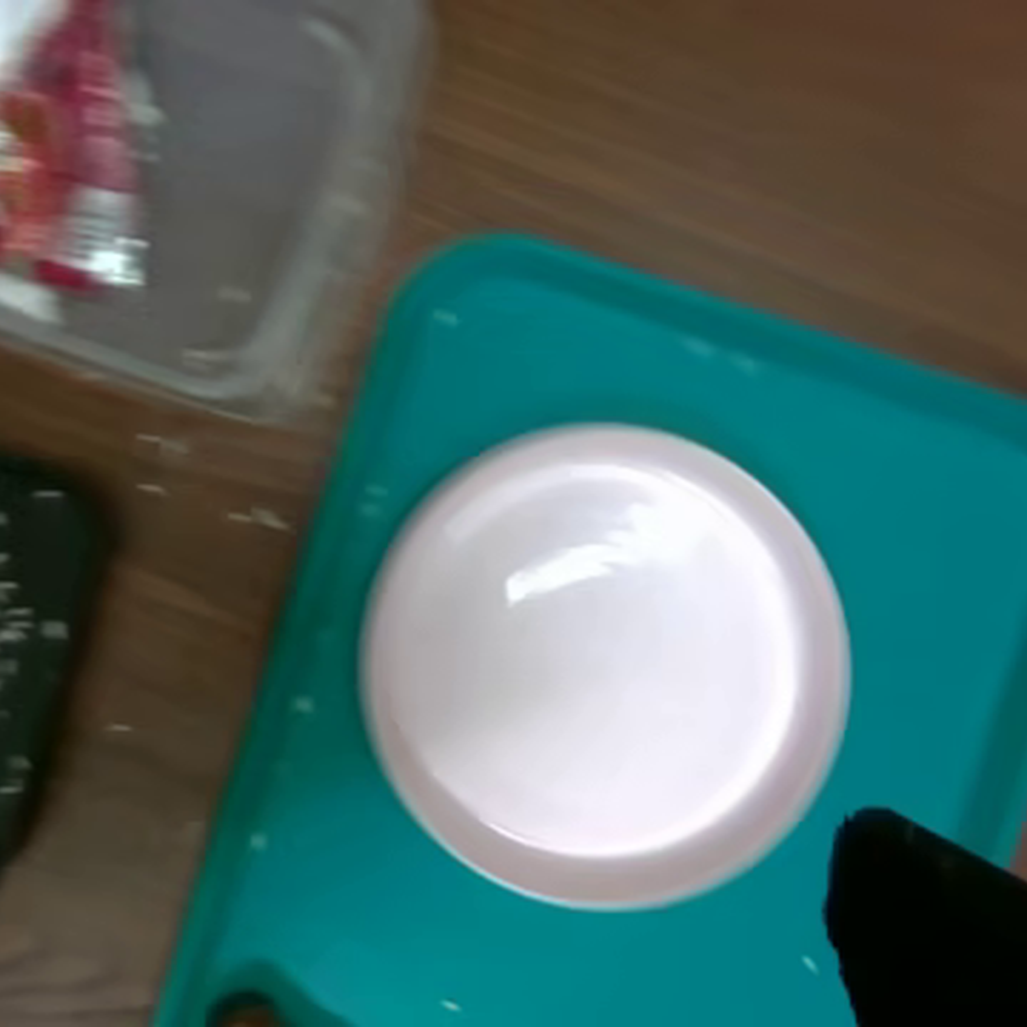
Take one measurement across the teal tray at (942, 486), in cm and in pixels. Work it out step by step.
Actual size ~ 31.3 cm
Edge pixels: (287, 612), (1012, 845)
Apparent size = sqrt((1012 - 287)**2 + (845 - 612)**2) = 762 px
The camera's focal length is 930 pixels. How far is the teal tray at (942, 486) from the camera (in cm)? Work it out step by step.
Depth = focal length * actual size / apparent size = 930 * 31.3 / 762 = 38.2 cm
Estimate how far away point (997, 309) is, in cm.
38.5
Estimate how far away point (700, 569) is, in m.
0.376
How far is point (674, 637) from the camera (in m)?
0.376
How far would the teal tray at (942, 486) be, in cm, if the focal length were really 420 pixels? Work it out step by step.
Depth = focal length * actual size / apparent size = 420 * 31.3 / 762 = 17.3 cm
